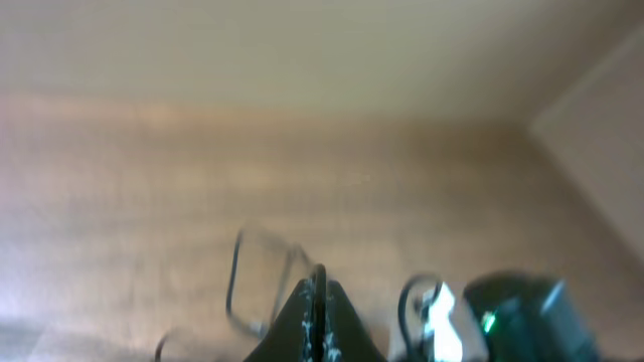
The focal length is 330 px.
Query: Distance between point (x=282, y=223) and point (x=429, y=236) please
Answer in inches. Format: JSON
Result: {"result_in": 9.8}
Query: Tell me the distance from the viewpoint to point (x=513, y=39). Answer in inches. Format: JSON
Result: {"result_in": 25.0}
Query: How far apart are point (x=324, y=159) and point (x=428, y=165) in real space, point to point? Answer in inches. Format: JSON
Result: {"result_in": 9.0}
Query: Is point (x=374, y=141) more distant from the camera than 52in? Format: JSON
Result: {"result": false}
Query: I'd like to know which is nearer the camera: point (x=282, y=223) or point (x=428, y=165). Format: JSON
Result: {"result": "point (x=282, y=223)"}
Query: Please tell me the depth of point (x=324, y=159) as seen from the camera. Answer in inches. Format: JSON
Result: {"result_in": 23.3}
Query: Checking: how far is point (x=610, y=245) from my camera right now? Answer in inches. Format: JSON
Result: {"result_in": 26.9}
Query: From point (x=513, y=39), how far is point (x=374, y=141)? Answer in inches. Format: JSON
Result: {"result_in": 13.2}
